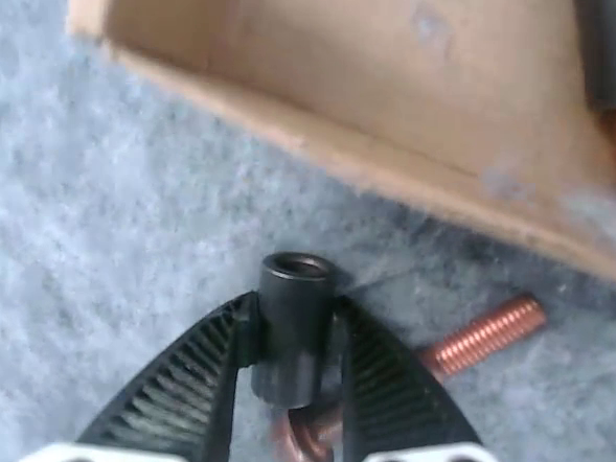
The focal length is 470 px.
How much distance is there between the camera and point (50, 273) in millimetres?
135

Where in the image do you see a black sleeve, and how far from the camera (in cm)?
(291,332), 11.4 cm

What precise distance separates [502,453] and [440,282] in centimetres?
5.1

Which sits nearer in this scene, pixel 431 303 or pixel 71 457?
pixel 71 457

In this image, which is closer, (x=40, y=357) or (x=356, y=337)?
(x=356, y=337)

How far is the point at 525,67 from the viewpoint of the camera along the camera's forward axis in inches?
4.09

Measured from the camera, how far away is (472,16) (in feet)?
0.340

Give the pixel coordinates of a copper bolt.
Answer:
(477, 339)

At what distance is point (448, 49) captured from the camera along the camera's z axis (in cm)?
10.6

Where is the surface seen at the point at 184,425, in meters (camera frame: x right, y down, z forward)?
(-0.022, 0.035, 0.084)

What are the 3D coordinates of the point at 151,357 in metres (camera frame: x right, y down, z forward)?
(-0.044, 0.036, 0.135)

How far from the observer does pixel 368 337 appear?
108 mm

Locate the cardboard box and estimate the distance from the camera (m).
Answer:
(320,139), 0.082 m

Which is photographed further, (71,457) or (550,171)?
(550,171)

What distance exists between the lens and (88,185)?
0.419 ft

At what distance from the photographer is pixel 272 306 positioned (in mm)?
113

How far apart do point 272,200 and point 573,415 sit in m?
0.095

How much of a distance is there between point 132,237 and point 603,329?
0.122m

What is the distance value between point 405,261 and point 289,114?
0.048 m

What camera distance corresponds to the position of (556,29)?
0.101 m
